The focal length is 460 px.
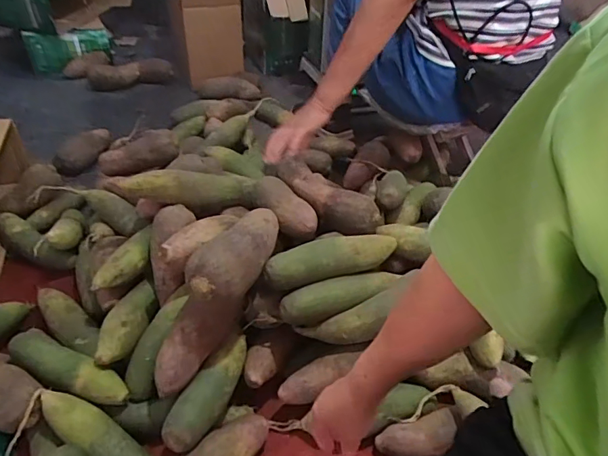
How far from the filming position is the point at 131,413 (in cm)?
64.1

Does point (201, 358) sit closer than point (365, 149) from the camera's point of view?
Yes

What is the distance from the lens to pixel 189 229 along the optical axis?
0.685 metres

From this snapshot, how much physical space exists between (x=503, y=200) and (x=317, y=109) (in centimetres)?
61.3

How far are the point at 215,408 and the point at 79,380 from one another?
0.619 feet

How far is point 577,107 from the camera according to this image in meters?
0.177

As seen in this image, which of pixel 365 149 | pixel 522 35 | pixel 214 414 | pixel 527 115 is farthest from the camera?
pixel 365 149

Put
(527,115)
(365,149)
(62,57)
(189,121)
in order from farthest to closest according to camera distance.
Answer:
(62,57) > (189,121) > (365,149) > (527,115)

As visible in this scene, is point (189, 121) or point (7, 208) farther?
point (189, 121)

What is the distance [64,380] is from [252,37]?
58.09 inches

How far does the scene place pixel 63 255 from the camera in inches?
34.72

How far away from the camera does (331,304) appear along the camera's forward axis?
66.4 centimetres

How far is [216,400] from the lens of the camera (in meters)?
0.618

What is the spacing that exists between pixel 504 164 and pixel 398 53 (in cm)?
73.3

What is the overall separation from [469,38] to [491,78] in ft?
0.290

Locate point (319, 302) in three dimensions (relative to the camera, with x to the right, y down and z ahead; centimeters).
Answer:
(2.3, 10.6, 65.8)

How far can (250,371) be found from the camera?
66.5cm

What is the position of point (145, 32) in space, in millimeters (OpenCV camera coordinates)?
(-729, -901, 2136)

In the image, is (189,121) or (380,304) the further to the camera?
(189,121)

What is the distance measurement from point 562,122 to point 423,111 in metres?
0.854

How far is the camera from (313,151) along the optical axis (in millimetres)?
1156

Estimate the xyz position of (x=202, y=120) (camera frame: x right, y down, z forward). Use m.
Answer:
(-0.291, -0.307, 1.325)

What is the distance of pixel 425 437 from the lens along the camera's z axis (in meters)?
0.622
